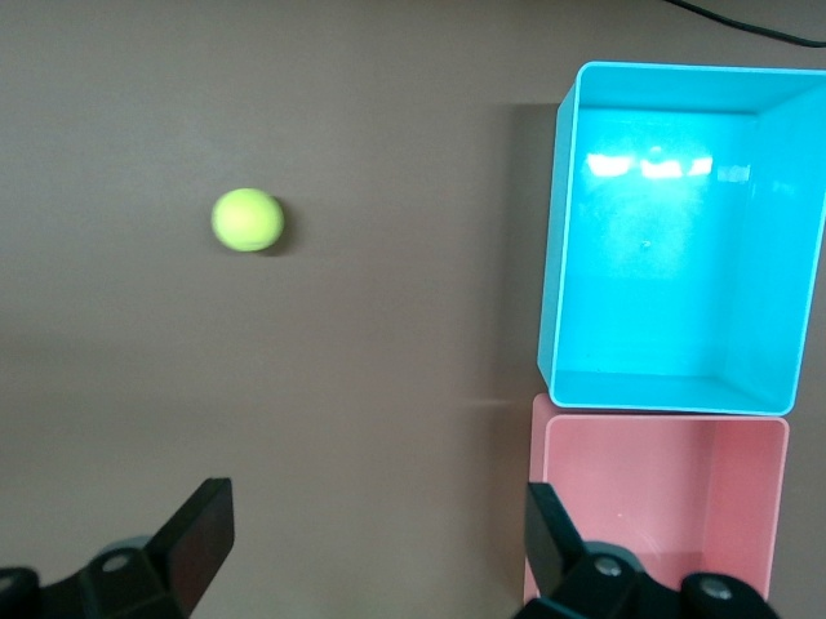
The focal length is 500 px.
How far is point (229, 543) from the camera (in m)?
0.146
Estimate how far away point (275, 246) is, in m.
0.567
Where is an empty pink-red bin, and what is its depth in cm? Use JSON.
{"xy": [658, 490], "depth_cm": 60.2}
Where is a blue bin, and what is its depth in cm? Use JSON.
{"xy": [671, 271], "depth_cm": 56.5}
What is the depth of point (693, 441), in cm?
59.3
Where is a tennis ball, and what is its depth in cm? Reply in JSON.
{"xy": [247, 219], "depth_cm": 50.9}
